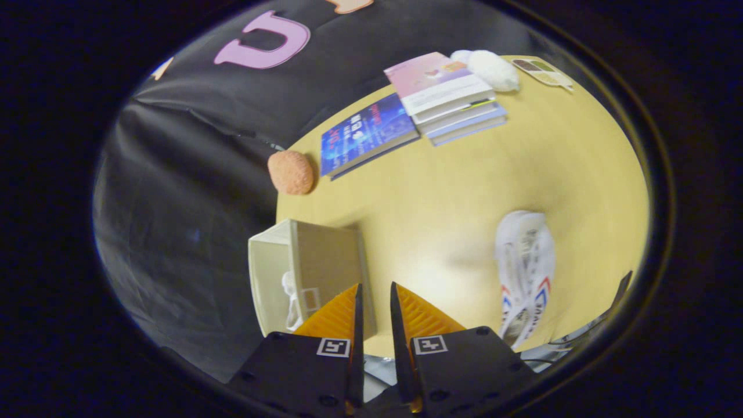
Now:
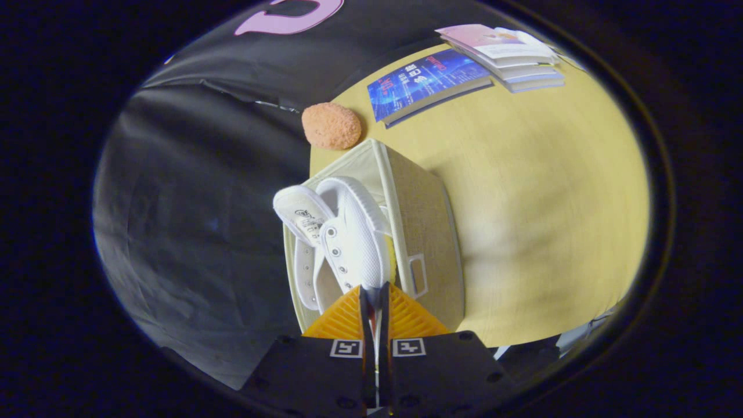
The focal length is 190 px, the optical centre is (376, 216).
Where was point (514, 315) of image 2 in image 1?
hidden
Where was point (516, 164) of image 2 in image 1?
[418, 220]
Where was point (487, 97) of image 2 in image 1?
[410, 152]
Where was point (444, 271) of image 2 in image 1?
hidden
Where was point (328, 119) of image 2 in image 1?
[286, 170]
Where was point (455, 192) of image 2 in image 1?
[369, 240]
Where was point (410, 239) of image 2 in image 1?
[306, 279]
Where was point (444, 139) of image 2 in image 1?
[368, 195]
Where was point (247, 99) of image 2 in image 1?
[228, 132]
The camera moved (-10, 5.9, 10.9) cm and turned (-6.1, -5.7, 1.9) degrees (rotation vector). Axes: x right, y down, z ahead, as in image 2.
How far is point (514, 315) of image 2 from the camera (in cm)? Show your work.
Match in image 1: hidden, so can't triangulate
Estimated depth ≈ 19.2 cm
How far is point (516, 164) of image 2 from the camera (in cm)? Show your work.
Match in image 1: (418, 220)
Lens distortion: too large to triangulate
Estimated depth ≈ 21.7 cm
